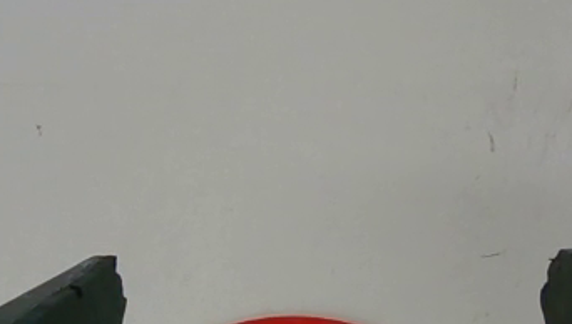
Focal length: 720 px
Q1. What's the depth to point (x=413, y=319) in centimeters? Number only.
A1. 39.0

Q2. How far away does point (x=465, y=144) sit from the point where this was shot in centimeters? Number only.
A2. 42.6

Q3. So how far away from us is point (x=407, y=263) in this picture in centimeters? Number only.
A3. 40.5

